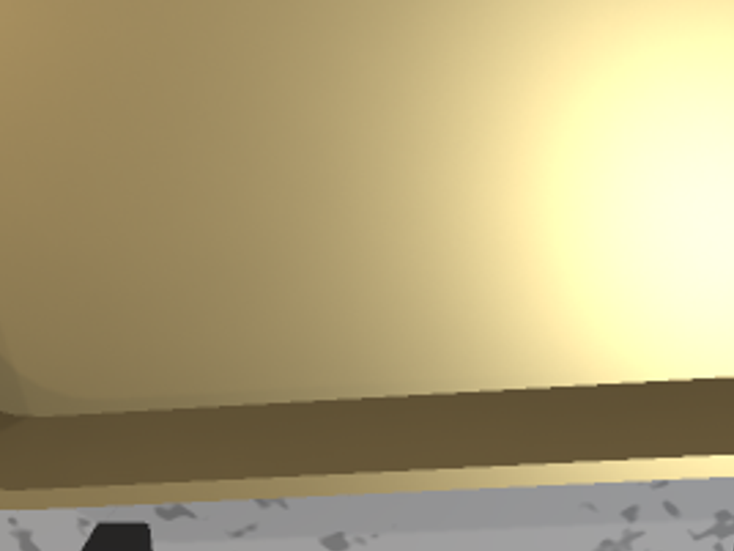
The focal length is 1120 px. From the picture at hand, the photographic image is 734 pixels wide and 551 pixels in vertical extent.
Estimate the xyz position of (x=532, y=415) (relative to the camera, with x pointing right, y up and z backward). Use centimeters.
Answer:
(3.0, -2.5, -20.3)

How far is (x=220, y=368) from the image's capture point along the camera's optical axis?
0.209 meters

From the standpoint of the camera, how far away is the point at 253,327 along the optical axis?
0.204 metres

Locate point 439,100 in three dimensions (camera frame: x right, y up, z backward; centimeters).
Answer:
(1.1, 2.8, -18.0)

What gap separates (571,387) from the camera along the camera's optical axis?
0.685 ft

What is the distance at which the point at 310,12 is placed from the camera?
0.568 ft

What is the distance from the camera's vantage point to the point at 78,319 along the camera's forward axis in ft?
0.668

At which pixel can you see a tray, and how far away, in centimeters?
(362, 132), 18.3 centimeters

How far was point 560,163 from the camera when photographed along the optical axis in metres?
0.186

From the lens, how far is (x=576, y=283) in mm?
198

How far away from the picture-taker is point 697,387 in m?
0.206
